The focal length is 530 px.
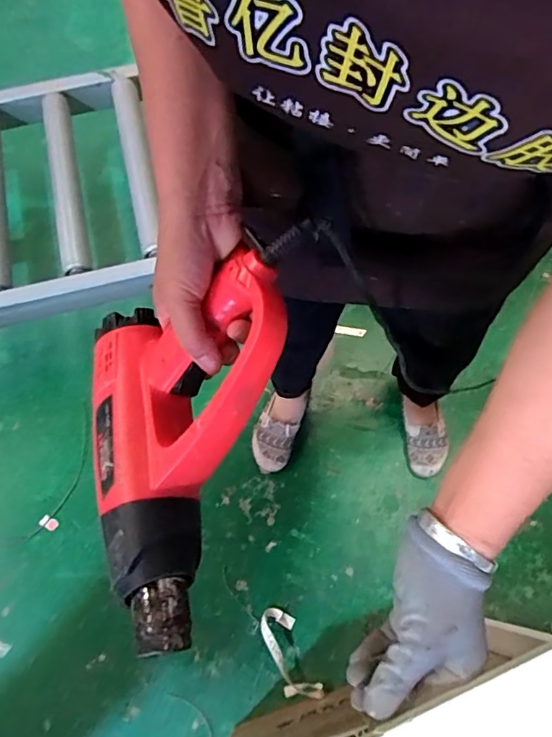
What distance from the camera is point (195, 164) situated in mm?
346

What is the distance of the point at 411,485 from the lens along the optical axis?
115.6cm

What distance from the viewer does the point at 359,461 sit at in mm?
1182

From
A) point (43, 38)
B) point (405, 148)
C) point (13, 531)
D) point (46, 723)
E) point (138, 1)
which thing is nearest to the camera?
point (405, 148)

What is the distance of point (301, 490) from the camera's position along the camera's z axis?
3.791 ft

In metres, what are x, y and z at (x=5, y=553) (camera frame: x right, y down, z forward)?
(-0.579, 0.396, 1.128)

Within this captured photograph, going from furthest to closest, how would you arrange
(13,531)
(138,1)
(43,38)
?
(43,38) > (13,531) > (138,1)

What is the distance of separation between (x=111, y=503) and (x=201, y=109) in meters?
0.27

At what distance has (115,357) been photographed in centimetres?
41.3

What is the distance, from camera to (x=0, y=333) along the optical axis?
125.0 centimetres

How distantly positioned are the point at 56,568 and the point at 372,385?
80.2 cm

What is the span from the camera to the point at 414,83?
0.675 feet

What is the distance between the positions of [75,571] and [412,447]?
0.77 m

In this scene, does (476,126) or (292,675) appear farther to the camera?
(292,675)

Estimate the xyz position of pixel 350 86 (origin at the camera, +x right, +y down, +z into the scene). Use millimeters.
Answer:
(32, -121, 226)

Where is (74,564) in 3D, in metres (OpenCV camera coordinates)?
(-0.429, 0.418, 1.126)

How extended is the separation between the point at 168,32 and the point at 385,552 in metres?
1.02

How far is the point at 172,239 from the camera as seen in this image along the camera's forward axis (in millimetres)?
348

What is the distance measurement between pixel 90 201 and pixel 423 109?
1.27 meters

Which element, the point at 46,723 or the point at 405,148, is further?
the point at 46,723

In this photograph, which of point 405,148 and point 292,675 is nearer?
point 405,148

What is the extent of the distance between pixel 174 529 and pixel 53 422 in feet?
3.18

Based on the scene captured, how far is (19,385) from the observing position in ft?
4.13
